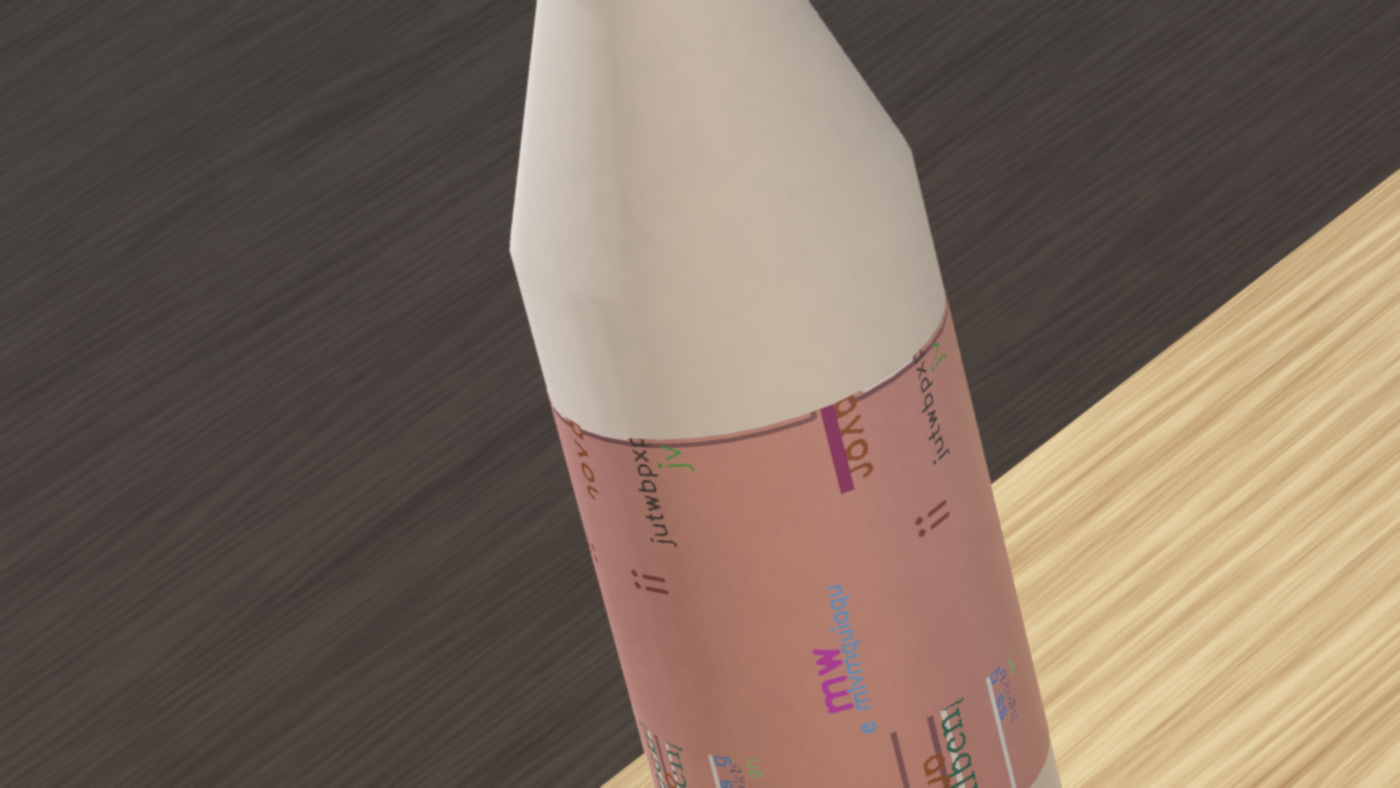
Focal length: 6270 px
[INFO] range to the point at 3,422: 3.56 metres
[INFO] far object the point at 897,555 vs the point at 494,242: the point at 494,242
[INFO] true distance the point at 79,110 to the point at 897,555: 3.09 metres
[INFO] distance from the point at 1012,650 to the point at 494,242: 2.71 metres
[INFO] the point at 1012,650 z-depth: 0.93 metres
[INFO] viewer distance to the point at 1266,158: 3.49 metres
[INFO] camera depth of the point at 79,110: 3.96 metres
